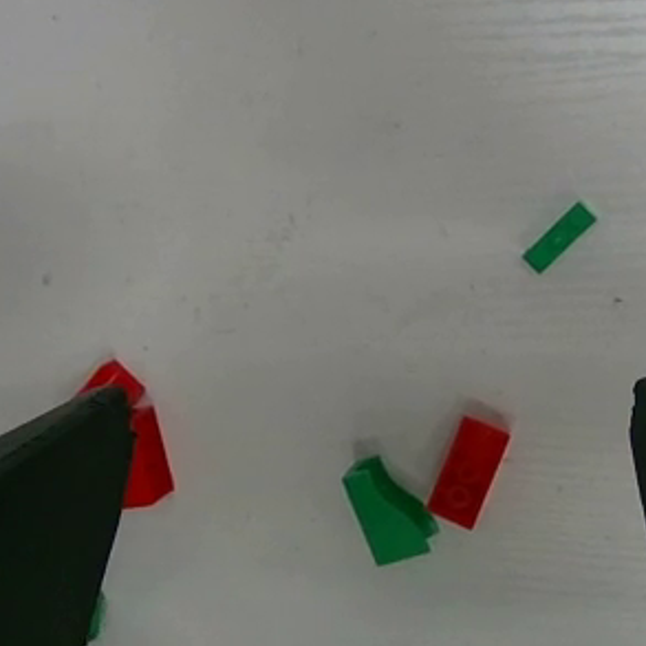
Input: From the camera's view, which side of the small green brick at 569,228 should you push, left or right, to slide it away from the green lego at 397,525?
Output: left
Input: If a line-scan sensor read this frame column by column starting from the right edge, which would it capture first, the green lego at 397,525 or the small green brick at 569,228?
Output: the small green brick
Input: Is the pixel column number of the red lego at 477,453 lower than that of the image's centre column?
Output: no
